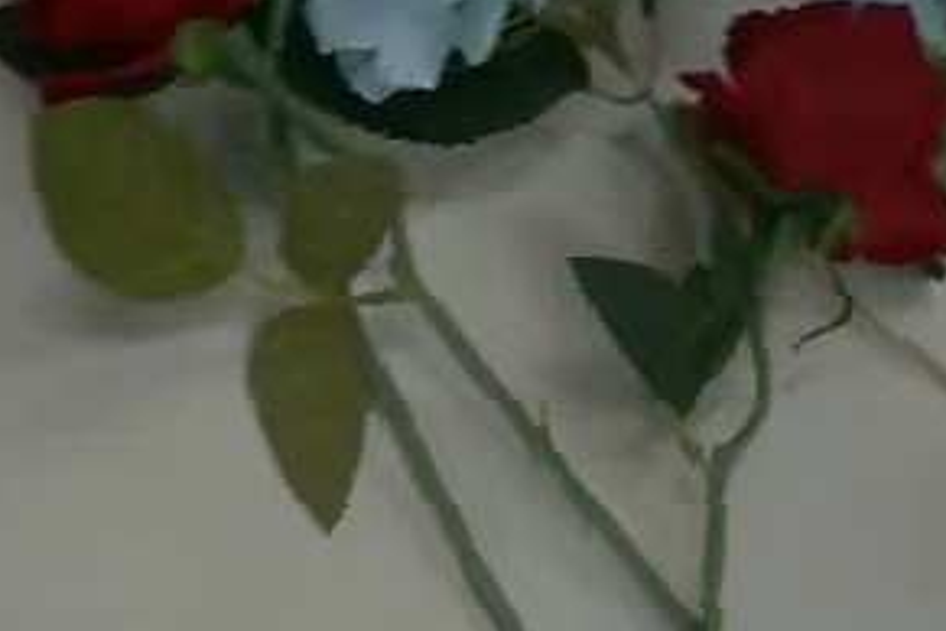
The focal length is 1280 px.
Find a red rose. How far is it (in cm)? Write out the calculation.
Pixel: (859, 102)
Opposite edges: (795, 190), (921, 54)
Span in the image = √((921 − 795)² + (190 − 54)²) = 185 px
Actual span ≈ 5.4 cm
Depth = focal length × actual span ÷ span in the image = 1280 × 5.4 ÷ 185 = 37.4 cm
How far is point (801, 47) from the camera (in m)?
0.371
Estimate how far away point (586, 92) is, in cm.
42.1
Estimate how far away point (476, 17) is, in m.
0.337
